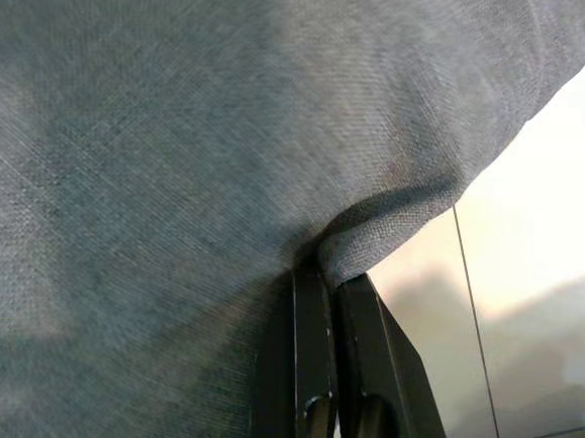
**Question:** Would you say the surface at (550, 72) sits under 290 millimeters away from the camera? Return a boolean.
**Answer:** true

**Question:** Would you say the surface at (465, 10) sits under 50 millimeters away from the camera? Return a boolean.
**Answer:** false

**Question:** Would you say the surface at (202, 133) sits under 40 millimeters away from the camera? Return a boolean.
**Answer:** false

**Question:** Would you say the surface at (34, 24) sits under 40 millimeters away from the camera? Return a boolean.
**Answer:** false

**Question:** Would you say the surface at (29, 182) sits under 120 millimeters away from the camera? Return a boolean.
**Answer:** true

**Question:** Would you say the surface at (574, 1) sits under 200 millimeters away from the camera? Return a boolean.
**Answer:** true

